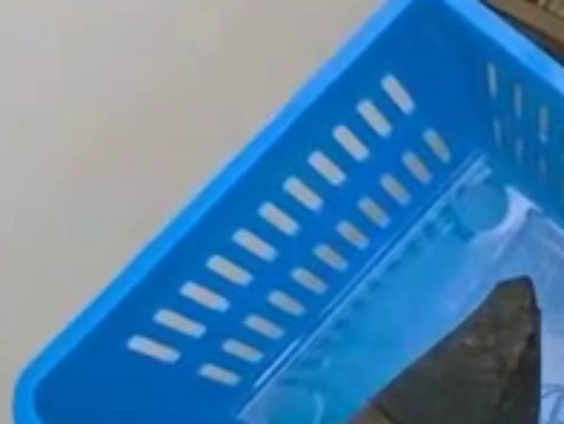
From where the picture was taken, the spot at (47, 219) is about 26.1 centimeters away.
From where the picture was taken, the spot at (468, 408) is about 7.3 centimeters away.
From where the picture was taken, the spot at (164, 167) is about 25.3 centimeters away.
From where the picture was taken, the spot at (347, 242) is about 21.3 centimeters away.
